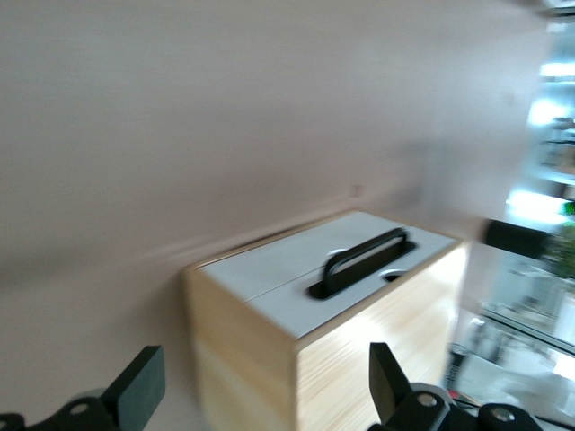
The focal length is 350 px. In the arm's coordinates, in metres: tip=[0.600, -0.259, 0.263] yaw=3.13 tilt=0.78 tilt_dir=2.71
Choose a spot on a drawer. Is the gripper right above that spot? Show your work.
Drawer: at (280, 307)
Spot straight below the gripper: (99, 210)
Gap right in the image ≈ 0.110 m
Gap up in the image ≈ -0.095 m
Image right, in the arm's axes = (cos(yaw), sin(yaw)) = (cos(3.13), sin(3.13)) = (-1.000, 0.012)
Image up, in the arm's axes = (-sin(yaw), cos(yaw)) = (-0.012, -1.000)
Move = gap right × image right + gap up × image up = 0.110 × (-1.000, 0.012) + (-0.095) × (-0.012, -1.000) = (-0.109, 0.096) m
New position = tip + move = (0.600, -0.259) + (-0.109, 0.096) = (0.491, -0.163) m
Length of the move = √((-0.109)² + 0.096²) = 0.145 m
Lined up (within 0.02 m)? 0.145 ≥ 0.02, so no
